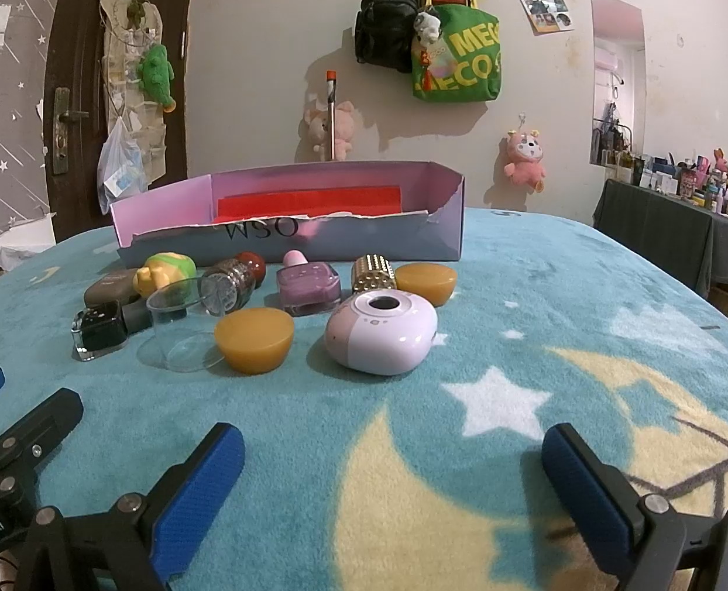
Camera-to-pale pink round gadget at 382,332 range? Report lengths in cm. Round it. Number only. 14
The amber puck at 253,339 and the gold studded cylinder at 373,274: how much farther off is the second one? Report lengths in cm. Round it. Number only. 5
By what amount is the purple nail polish bottle at 309,285 deeper than pixel 299,426? Report lengths in cm. Round it. Number only. 8
depth check: pixel 538,274 vs pixel 503,475, which is farther pixel 538,274
Estimate the distance that separates the pale pink round gadget at 382,332 and the amber puck at 253,339. Report lengths in cm. Round it. Number only. 6
